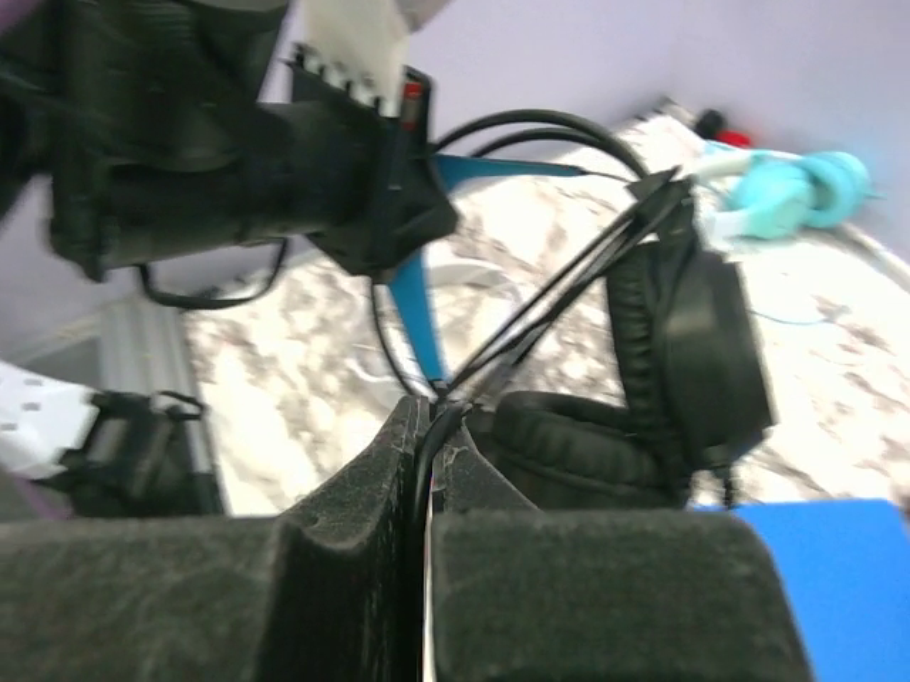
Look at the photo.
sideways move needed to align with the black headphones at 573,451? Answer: It comes to 0.055 meters to the right.
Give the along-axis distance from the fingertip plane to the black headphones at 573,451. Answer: 0.038 meters along the approach axis.
